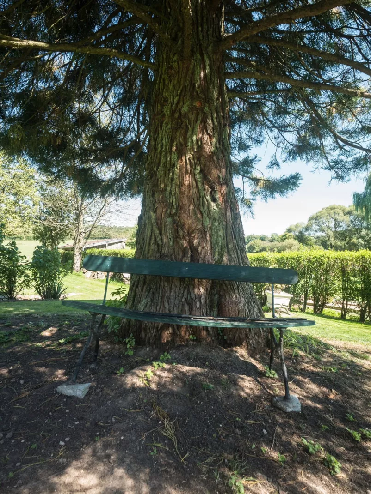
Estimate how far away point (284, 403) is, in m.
2.23
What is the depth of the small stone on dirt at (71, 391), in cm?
216.8
